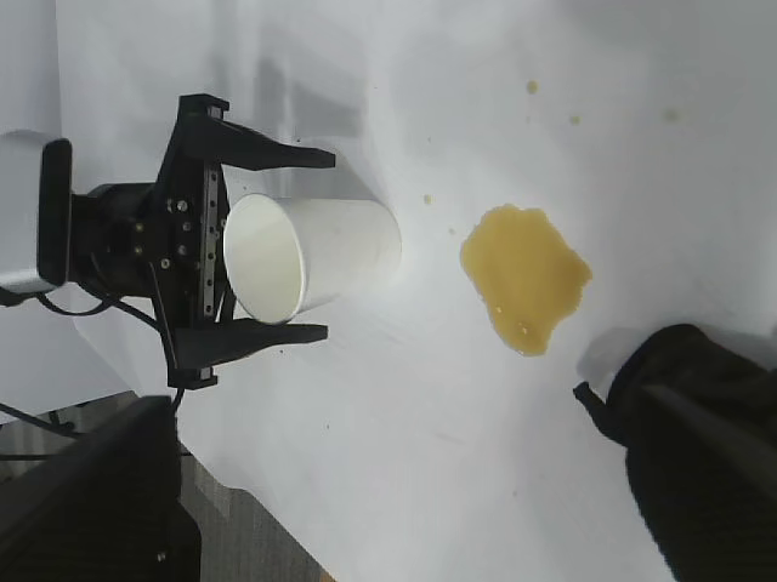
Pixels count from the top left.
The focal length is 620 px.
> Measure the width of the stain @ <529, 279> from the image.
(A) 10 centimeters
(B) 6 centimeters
B
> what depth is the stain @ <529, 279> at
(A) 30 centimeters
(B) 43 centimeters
A
